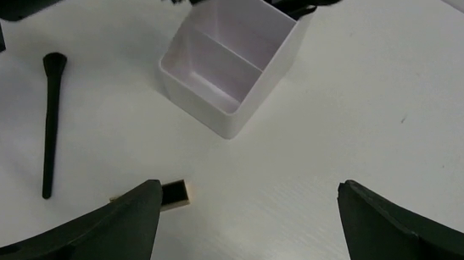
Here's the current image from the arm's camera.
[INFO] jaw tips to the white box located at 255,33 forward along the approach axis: 0.234 m.
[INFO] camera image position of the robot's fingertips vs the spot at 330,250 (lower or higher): Higher.
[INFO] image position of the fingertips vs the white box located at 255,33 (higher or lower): Lower.
